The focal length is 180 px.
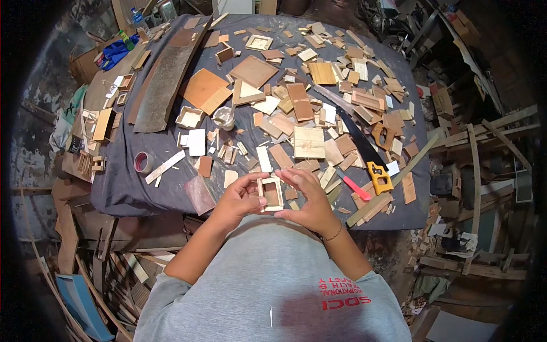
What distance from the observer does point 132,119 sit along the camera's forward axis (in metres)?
0.567

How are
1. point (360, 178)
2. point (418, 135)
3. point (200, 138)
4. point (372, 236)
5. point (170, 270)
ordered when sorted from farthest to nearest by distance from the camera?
point (372, 236), point (418, 135), point (360, 178), point (200, 138), point (170, 270)

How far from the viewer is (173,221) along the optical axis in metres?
1.015

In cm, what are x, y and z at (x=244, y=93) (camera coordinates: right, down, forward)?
(-14.1, -33.4, 64.9)

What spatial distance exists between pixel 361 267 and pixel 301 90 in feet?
2.125

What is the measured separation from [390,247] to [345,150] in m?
1.421

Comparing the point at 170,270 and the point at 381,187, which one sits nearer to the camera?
the point at 170,270

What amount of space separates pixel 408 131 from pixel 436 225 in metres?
1.687

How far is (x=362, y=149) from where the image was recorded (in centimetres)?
67.8

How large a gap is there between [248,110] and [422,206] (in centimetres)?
98.3

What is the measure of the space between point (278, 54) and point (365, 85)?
46.1 cm

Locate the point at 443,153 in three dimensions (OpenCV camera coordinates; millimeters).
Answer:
(2131, -278, 1494)

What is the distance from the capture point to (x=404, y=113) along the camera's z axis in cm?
73.9

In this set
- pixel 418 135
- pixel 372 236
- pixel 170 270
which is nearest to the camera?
pixel 170 270

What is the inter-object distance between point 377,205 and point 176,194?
0.800 metres

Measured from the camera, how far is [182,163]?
23.61 inches

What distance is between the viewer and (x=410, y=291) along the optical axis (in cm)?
137.8

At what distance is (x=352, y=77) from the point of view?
2.322 feet

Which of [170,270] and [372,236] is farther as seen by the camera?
[372,236]

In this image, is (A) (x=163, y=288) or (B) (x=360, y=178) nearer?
(A) (x=163, y=288)

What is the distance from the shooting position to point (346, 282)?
22.2cm

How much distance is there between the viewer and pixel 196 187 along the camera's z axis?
571mm

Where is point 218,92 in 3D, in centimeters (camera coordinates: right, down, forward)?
(-24.5, -34.0, 63.3)
